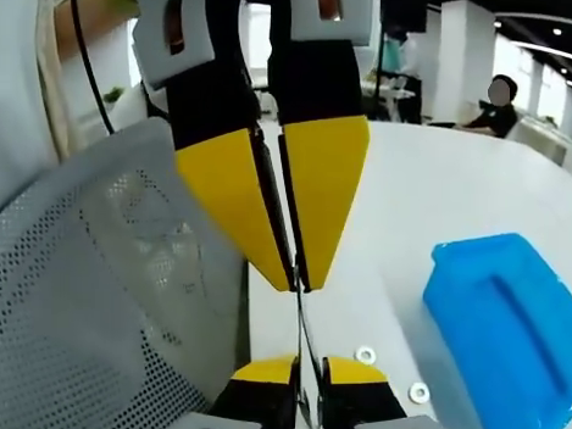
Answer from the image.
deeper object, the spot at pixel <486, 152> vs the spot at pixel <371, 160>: The spot at pixel <486, 152>
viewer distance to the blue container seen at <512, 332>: 0.14 metres
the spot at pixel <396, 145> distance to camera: 0.53 metres
